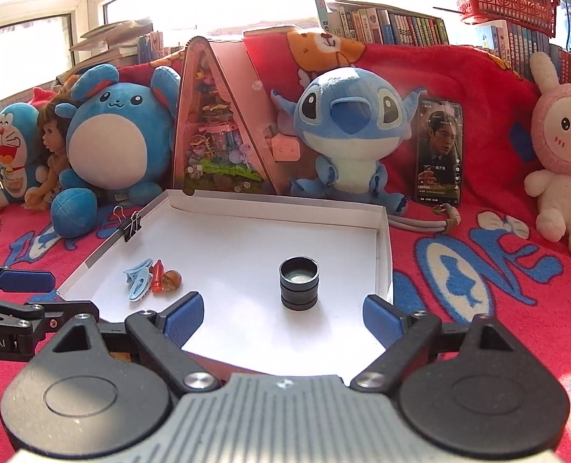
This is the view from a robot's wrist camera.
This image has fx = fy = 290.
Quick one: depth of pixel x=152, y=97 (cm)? The camera is 39.1 centimetres from pixel x=152, y=97.
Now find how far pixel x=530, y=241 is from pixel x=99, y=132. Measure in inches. Straight line: 25.0 inches.
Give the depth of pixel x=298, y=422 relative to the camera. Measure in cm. I'd say 4.5 centimetres.
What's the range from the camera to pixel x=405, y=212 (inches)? I'd estimate 14.6 inches.
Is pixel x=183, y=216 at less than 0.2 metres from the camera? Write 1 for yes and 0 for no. 0
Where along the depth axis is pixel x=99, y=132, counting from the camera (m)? It's 0.359 metres away.
